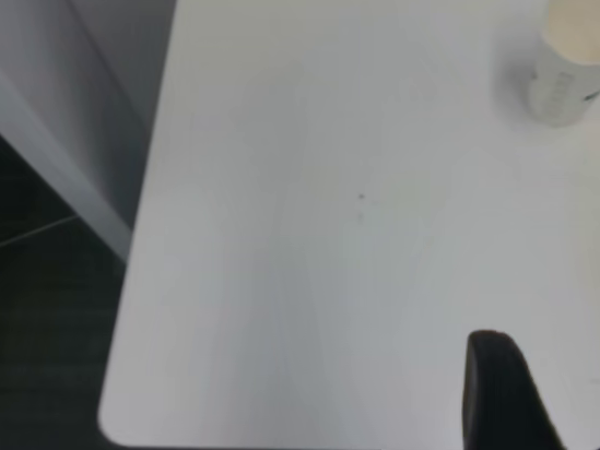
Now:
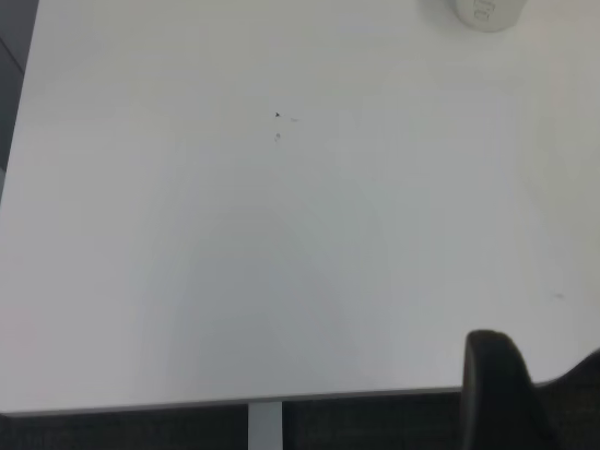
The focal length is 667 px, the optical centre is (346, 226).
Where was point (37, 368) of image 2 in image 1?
[160, 410]
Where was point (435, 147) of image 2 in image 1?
[500, 236]
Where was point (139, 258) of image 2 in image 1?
[242, 320]
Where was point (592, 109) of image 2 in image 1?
out of view
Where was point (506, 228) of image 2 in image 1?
[559, 317]
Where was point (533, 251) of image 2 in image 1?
[582, 340]
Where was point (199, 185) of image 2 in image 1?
[294, 257]
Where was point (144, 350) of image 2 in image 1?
[245, 401]
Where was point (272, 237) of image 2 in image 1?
[354, 309]
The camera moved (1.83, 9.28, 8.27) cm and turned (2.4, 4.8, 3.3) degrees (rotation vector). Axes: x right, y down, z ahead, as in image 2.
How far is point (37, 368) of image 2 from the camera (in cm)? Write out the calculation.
Same point in image 1: (160, 410)
Lens distortion: small
Without the rotation = (160, 410) rotated by (-2.4, -4.8, -3.3) degrees = (108, 458)
Parallax in y = 458 - 368 = 90 px
Pixels from centre = 458 - 226 = 232 px
Depth = (focal length * move down - pixels from centre * move ahead) / parallax = (667 * 9.28 - 232 * 8.27) / 90 = (6189.76 - 1918.64) / 90 = 4271.12 / 90 = 47.5 cm
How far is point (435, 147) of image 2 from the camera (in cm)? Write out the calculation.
Same point in image 1: (500, 236)
Lens distortion: small
Without the rotation = (500, 236) rotated by (-2.4, -4.8, -3.3) degrees = (443, 256)
Parallax in y = 256 - 147 = 109 px
Pixels from centre = 256 - 226 = 30 px
Depth = (focal length * move down - pixels from centre * move ahead) / parallax = (667 * 9.28 - 30 * 8.27) / 109 = (6189.76 - 248.1) / 109 = 5941.66 / 109 = 54.5 cm
